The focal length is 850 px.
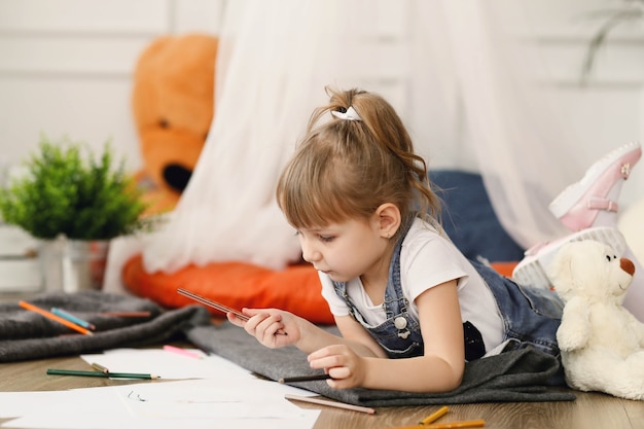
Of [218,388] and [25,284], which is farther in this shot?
[25,284]

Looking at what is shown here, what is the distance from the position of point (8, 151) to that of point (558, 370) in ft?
7.65

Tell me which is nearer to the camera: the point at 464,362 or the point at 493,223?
the point at 464,362

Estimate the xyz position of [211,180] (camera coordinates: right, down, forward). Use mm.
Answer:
(-292, -90, 2240)

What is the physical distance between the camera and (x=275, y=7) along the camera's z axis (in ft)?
7.12

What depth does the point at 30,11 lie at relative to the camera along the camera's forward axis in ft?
10.0

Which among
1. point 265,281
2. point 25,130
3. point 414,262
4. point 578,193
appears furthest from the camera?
point 25,130

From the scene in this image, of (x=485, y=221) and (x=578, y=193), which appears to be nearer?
(x=578, y=193)

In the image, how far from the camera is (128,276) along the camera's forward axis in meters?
2.36

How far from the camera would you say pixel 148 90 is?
287 cm

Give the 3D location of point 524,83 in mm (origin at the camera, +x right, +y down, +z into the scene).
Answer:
(558, -361, 2338)

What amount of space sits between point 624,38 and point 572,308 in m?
1.83

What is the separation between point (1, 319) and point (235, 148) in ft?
2.62

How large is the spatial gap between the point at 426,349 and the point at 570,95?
2.01m

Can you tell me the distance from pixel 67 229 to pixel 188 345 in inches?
26.7

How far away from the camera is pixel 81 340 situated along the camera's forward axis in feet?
5.36

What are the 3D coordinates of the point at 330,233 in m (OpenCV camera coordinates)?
(0.01, 0.03, 1.20)

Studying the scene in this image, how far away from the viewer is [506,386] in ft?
4.14

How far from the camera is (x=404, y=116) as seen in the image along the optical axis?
241 cm

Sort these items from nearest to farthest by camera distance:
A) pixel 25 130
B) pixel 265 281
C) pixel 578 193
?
pixel 578 193 < pixel 265 281 < pixel 25 130

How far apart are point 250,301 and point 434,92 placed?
0.98 metres

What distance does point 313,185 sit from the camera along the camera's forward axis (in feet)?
3.92

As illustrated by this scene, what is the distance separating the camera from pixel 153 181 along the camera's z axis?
2977mm
